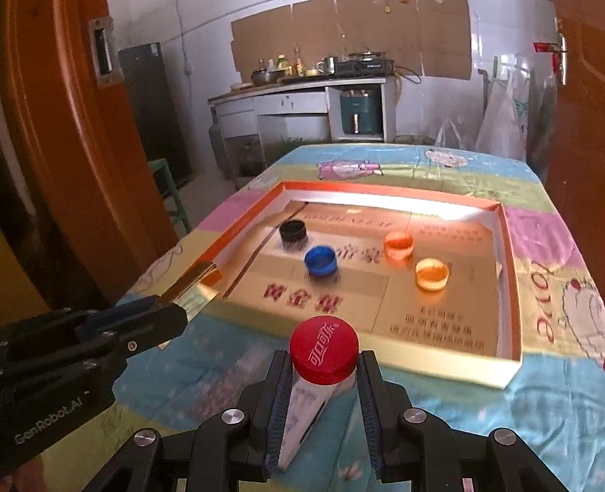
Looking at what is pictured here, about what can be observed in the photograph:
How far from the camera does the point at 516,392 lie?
151 millimetres

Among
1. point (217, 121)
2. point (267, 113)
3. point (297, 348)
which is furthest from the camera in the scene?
point (217, 121)

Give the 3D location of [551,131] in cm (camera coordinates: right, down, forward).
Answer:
(120.6, -62.8, 101.5)

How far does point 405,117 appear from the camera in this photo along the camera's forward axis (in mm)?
1864

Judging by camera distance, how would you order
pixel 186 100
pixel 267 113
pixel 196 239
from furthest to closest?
pixel 186 100 → pixel 267 113 → pixel 196 239

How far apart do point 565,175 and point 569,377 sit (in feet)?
2.801

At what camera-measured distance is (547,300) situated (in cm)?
20.8

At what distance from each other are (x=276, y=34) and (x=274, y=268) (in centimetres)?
230.5

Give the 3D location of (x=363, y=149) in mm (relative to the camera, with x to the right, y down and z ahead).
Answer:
(129, -214, 617)

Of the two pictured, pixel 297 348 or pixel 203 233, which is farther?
pixel 203 233

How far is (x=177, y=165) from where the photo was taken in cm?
267.8

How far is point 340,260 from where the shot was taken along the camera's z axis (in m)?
0.293

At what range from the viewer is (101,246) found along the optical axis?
306 millimetres

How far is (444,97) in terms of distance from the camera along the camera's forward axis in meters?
1.673

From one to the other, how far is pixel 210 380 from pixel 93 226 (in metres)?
0.237

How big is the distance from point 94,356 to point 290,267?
0.724ft

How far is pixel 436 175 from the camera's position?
451 mm

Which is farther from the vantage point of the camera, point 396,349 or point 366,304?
point 366,304

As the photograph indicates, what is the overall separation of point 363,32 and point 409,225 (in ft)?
6.569

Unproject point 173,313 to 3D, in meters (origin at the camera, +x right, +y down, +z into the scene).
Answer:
(-0.069, 0.034, 0.144)

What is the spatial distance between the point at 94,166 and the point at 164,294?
240 mm

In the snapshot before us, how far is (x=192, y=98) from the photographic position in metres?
2.485

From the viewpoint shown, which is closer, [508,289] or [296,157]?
[508,289]
